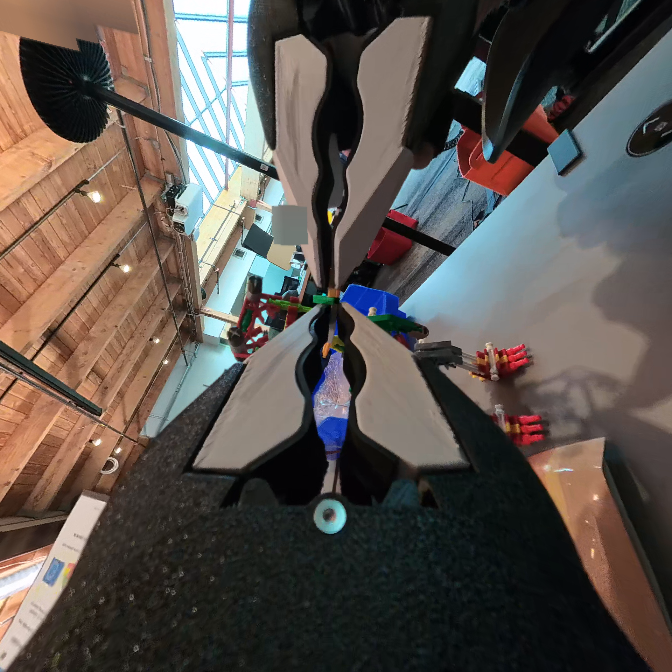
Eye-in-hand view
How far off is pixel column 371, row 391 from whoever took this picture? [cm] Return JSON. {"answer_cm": 8.3}
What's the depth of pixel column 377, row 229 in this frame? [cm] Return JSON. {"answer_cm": 12.6}
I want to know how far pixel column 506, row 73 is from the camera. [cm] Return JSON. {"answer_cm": 17.9}
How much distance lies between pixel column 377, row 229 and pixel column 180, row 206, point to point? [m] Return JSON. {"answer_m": 4.915}
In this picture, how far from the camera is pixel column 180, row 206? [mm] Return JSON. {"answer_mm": 4083}
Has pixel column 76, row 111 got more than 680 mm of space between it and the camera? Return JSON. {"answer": true}
